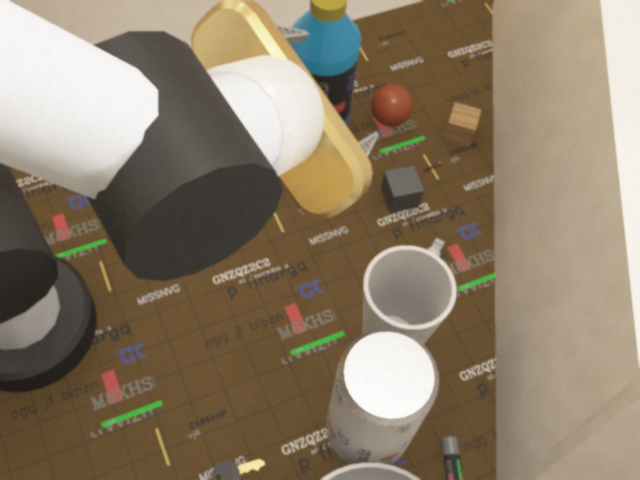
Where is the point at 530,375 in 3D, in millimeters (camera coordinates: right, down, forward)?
(145, 94, 541)

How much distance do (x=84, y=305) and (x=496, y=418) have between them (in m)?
0.335

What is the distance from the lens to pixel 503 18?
0.781 meters

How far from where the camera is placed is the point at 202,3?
212.8 cm

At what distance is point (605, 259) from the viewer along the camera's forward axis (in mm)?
427

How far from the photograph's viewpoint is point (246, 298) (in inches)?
25.96

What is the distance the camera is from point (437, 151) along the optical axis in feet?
2.453

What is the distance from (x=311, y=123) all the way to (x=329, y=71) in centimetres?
21.4

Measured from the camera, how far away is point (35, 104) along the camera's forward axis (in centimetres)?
31.4

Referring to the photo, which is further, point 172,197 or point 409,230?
point 409,230

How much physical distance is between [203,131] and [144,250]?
0.061m

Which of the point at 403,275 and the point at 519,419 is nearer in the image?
the point at 519,419

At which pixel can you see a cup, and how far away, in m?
[407,292], 0.622 m

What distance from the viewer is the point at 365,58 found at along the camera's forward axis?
80.1 cm

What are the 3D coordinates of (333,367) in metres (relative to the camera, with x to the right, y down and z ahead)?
(0.011, 0.103, 0.634)

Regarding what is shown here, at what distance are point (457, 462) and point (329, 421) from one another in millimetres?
103

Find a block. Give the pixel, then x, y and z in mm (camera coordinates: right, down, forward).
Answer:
(402, 189), at (73, -44, 690)

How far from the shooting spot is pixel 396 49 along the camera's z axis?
80.9cm

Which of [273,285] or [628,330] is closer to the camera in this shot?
[628,330]
